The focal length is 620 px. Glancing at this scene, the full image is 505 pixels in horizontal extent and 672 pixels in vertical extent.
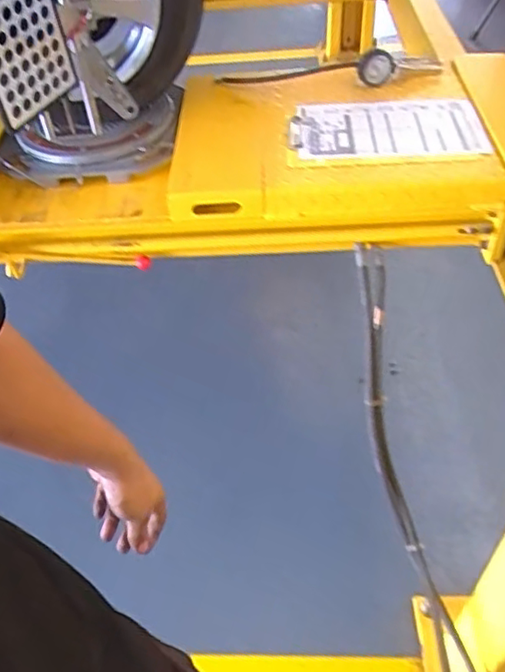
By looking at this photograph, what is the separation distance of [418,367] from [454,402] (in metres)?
0.13

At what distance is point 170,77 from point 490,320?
101.7 cm

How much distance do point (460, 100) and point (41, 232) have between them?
0.80 meters

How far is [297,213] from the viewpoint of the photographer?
3.556 ft

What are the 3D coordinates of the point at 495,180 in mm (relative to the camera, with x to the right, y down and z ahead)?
(394, -252, 1019)

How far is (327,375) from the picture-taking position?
1.82 meters

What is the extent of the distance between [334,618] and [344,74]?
4.011ft

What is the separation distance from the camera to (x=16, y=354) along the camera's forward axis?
0.47 m

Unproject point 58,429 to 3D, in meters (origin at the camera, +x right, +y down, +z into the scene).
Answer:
(-0.181, 0.088, 0.568)

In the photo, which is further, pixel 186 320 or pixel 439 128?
pixel 186 320

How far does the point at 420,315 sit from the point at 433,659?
35.21 inches

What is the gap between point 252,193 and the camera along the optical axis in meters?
1.03

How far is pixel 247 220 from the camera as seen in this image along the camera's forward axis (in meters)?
1.08

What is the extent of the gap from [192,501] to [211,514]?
81 mm

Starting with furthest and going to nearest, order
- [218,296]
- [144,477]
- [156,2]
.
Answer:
[218,296] → [156,2] → [144,477]

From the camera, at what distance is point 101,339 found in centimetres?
217.4

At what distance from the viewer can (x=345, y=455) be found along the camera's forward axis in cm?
170.7

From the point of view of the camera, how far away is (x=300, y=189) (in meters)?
1.08

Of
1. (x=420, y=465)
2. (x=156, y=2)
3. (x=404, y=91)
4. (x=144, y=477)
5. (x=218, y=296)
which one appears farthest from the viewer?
(x=218, y=296)

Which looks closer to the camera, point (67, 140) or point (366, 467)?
point (67, 140)

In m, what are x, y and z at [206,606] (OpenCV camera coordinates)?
(-0.124, 0.723, 1.643)

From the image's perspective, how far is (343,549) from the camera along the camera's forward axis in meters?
1.60

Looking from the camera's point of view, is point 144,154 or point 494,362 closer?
point 144,154
